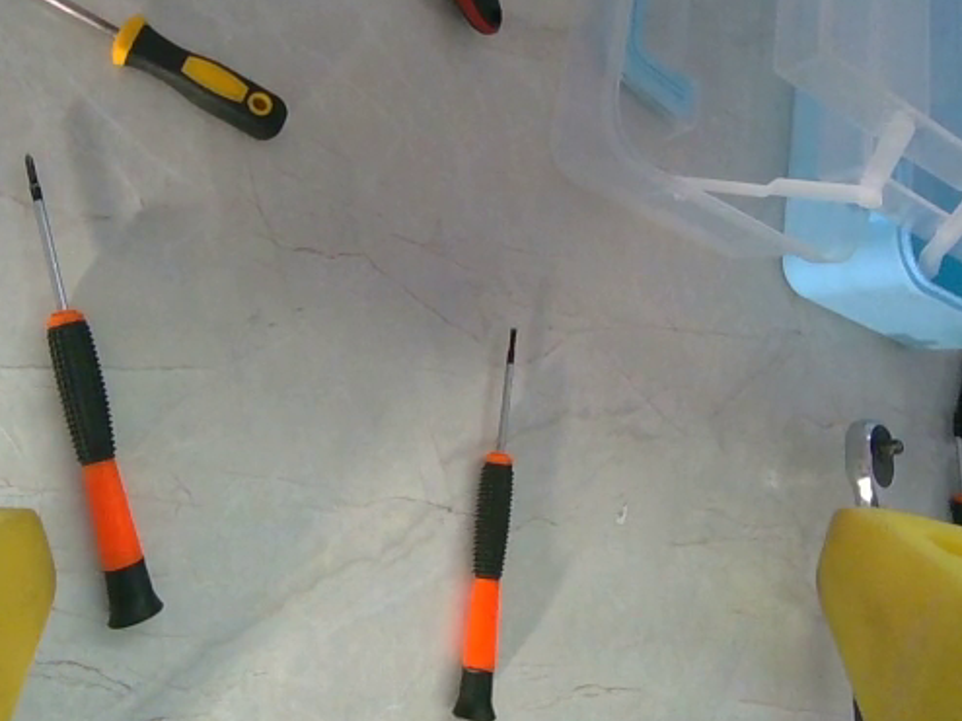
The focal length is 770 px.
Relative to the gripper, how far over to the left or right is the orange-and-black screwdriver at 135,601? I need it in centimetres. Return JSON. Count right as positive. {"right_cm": -9}
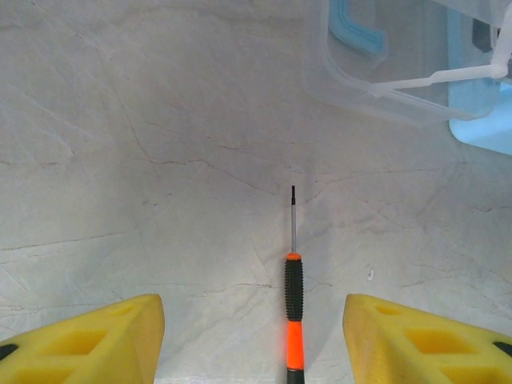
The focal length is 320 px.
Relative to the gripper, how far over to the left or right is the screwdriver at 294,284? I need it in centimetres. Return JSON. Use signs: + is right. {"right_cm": 3}
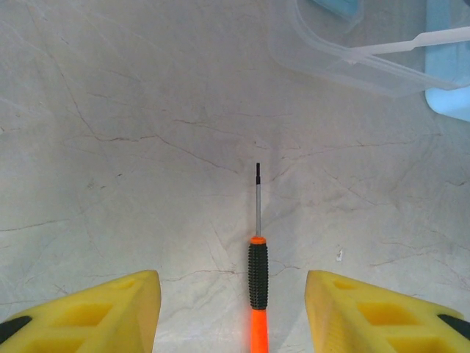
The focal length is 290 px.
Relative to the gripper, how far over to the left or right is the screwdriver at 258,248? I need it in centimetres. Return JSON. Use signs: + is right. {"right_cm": 2}
